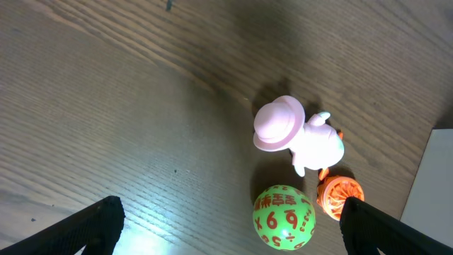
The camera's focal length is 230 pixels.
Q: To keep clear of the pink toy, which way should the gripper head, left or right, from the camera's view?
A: left
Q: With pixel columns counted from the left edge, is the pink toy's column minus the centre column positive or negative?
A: positive
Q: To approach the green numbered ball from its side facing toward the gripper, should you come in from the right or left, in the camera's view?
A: left
